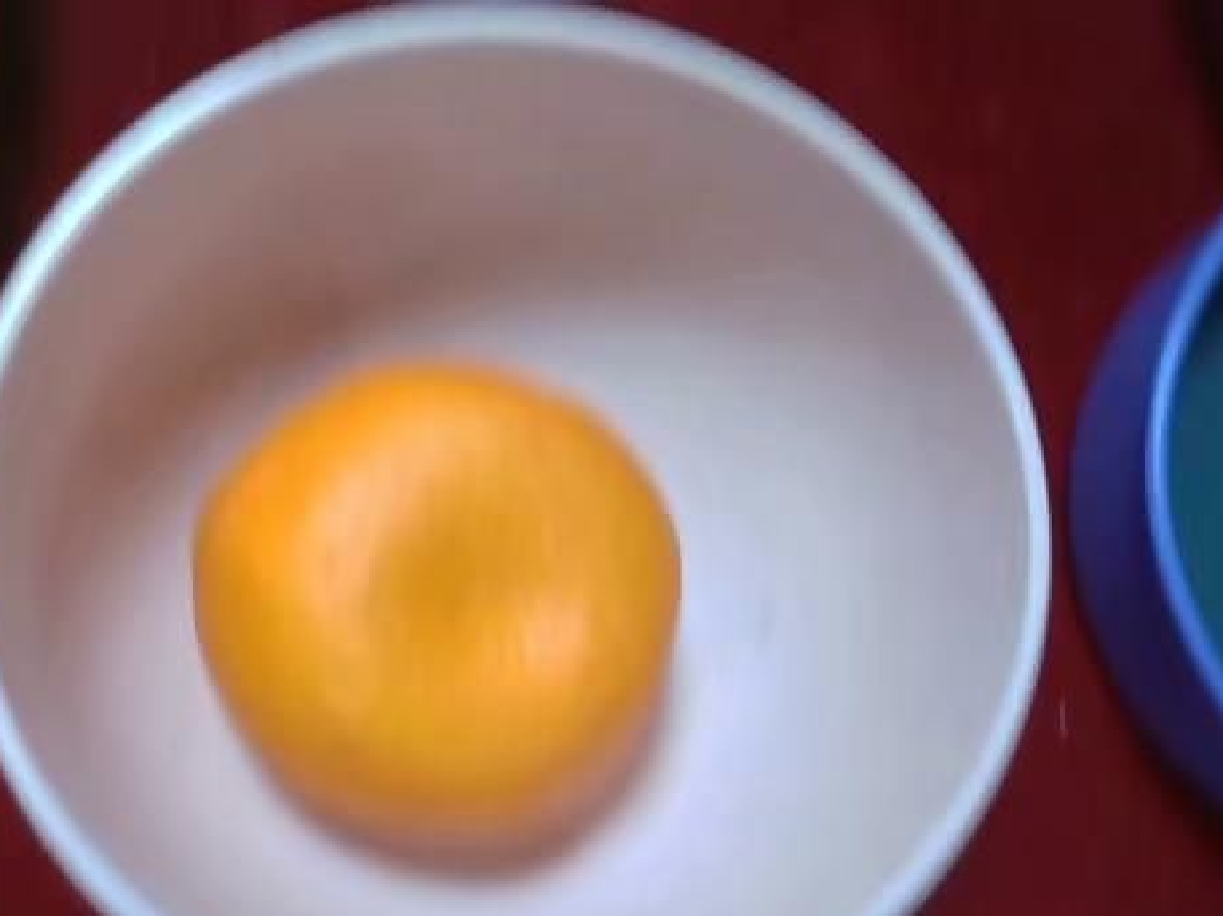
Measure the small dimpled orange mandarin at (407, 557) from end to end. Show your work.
Actual size ≈ 7.2 cm
Opposite edges: (292, 416), (596, 787)
Size in the image = sqrt((596 - 292)^2 + (787 - 416)^2) = 480 px
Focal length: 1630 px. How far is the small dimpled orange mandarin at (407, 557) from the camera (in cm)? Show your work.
Distance = focal length * actual size / size in the image = 1630 * 7.2 / 480 = 24.4 cm
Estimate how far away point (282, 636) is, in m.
0.23
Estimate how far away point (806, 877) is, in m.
0.24
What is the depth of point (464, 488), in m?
0.23
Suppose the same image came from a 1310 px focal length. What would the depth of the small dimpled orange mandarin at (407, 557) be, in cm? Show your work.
Distance = focal length * actual size / size in the image = 1310 * 7.2 / 480 = 19.6 cm
